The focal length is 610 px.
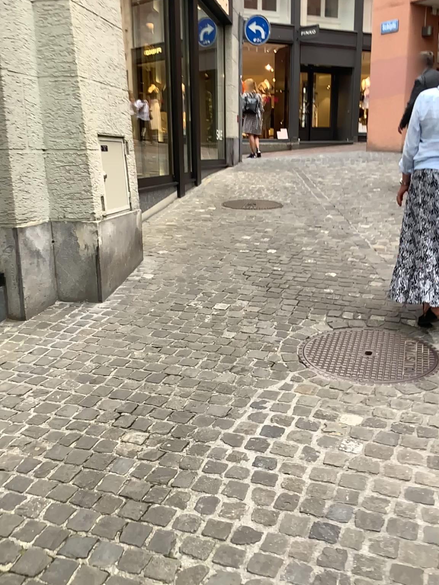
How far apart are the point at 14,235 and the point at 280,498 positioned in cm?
242

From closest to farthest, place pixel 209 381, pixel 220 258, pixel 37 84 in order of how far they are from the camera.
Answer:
pixel 209 381 → pixel 37 84 → pixel 220 258

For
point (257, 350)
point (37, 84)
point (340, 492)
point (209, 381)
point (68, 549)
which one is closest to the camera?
point (68, 549)

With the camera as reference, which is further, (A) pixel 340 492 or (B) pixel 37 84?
(B) pixel 37 84

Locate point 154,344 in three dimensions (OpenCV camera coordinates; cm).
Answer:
(-36, 29, 338)

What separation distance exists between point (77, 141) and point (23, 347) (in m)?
1.42

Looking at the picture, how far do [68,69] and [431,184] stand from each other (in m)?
2.32

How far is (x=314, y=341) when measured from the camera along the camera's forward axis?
3.34 metres

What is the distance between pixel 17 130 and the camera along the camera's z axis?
3639 mm

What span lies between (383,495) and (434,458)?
12.4 inches

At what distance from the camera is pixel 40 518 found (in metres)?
2.04

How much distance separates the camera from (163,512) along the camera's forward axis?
2044mm

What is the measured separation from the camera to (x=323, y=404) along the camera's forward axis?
2670 mm

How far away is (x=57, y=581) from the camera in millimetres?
1767

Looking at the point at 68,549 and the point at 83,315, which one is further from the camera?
the point at 83,315

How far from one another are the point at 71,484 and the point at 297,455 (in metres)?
0.84

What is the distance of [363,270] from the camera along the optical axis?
462cm

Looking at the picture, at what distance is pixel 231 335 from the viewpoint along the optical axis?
11.3ft

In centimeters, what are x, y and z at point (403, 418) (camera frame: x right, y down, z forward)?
(77, 53, 253)

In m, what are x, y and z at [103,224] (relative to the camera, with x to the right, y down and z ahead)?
(-0.80, -0.47, 4.21)

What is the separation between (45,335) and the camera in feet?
11.6

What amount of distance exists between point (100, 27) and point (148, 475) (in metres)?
3.15
